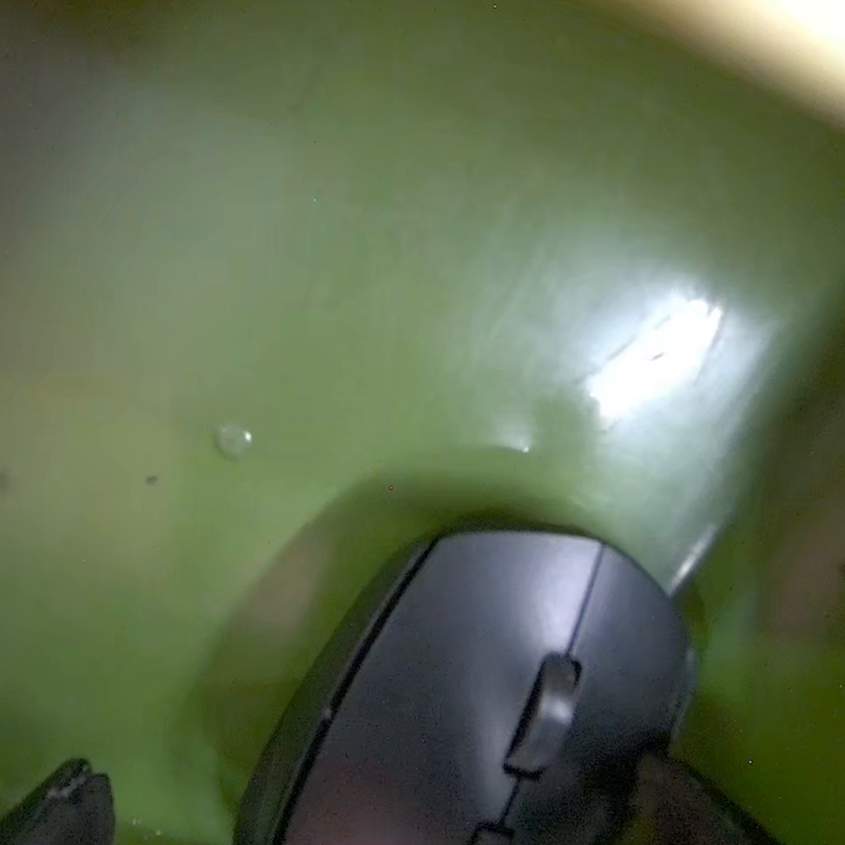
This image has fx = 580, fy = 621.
Let me know the depth of the black mouse at (471, 744).
Approximately 9.2 centimeters
Say the move that gets the fingers lined up with the black mouse at (471, 744).
1.6 centimeters to the right, 1.0 centimeters up
